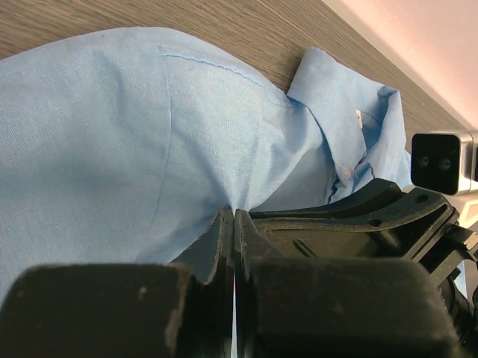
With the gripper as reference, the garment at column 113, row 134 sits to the left.
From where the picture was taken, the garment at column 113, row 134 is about 13.6 cm away.
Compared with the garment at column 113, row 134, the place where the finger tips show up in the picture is lower.
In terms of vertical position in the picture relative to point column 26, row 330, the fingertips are further up.
